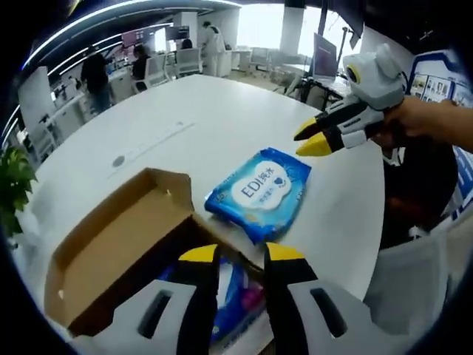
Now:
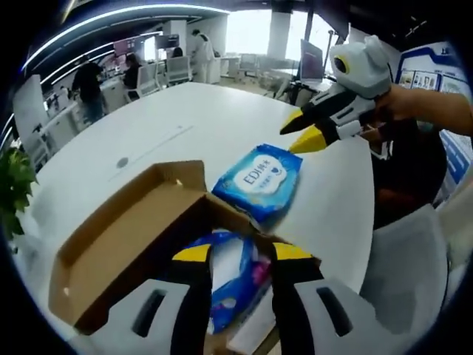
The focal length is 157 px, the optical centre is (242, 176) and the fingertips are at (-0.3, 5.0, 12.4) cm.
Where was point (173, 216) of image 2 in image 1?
[160, 233]
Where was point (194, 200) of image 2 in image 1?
[180, 219]
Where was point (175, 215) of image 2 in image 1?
[162, 233]
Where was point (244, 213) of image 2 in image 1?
[238, 233]
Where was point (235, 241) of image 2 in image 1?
[225, 265]
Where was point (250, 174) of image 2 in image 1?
[250, 185]
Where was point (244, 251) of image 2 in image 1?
[232, 279]
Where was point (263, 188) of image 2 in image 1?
[263, 202]
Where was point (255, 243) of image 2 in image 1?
[245, 270]
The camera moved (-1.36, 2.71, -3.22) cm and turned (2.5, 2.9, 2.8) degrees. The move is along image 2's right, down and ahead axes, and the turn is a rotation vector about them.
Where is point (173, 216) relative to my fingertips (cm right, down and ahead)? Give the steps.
Same point in image 1: (160, 233)
Lens distortion: too large to triangulate
Depth by eye ≈ 15.8 cm
Right of the camera ≈ -7.7 cm
Down from the camera ≈ 4.5 cm
From the fingertips = (right, down, depth) - fingertips = (-7.7, 4.5, 15.8) - (-0.3, 5.0, 12.4) = (-7.4, -0.5, 3.4) cm
Between the fingers? no
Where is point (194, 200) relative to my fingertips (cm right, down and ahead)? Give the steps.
Same point in image 1: (180, 219)
Lens distortion: too large to triangulate
Depth by eye ≈ 17.5 cm
Right of the camera ≈ -5.6 cm
Down from the camera ≈ 2.8 cm
From the fingertips = (right, down, depth) - fingertips = (-5.6, 2.8, 17.5) - (-0.3, 5.0, 12.4) = (-5.3, -2.2, 5.1) cm
Between the fingers? no
